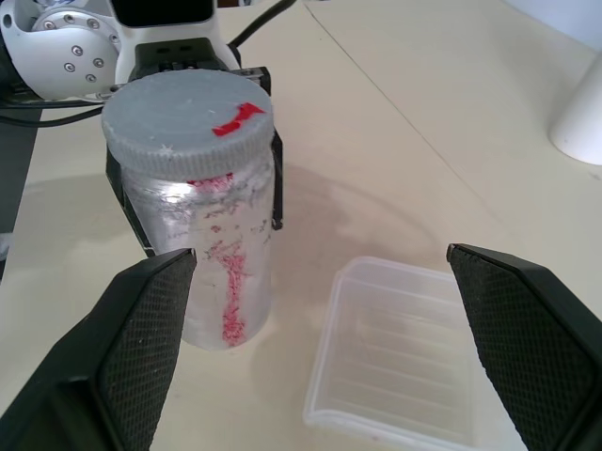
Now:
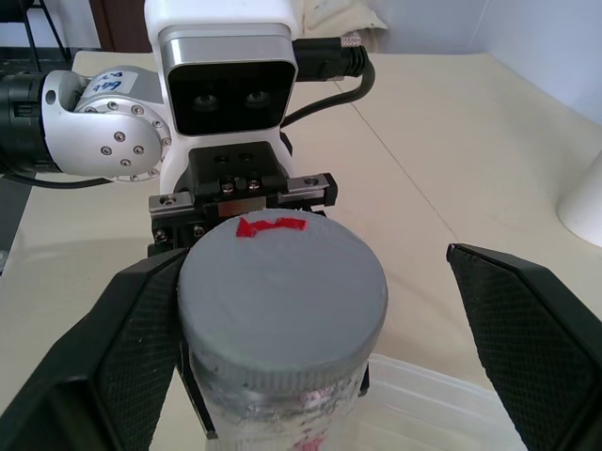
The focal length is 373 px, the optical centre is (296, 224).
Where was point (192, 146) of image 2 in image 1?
[137, 42]
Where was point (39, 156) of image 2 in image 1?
[16, 84]
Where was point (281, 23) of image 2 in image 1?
out of view
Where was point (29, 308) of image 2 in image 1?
[28, 240]
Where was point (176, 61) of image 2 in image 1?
out of view
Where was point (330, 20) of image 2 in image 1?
out of view
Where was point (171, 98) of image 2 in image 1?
out of view
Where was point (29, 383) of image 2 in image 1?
on the gripper
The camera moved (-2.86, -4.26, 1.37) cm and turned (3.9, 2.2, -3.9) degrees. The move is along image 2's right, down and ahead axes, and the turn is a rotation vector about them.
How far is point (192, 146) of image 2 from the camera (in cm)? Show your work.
In image 1: (137, 42)
Lens distortion: small
Without the rotation = (137, 42) rotated by (-3.9, -2.2, 3.9) degrees = (137, 59)
Disparity in y = 59 − 146 = -87 px
Pixels from centre = 59 − 224 = -165 px
Depth = (focal length × move down − pixels from centre × move ahead) / disparity = (373 × (-4.26) − (-165) × 1.37) / (-87) = (-1588.98 − (-226.05)) / (-87) = -1362.93 / (-87) = 15.7 cm
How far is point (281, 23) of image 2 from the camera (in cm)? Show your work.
In image 1: out of view, so can't triangulate
Depth by eye ≈ 11.2 cm
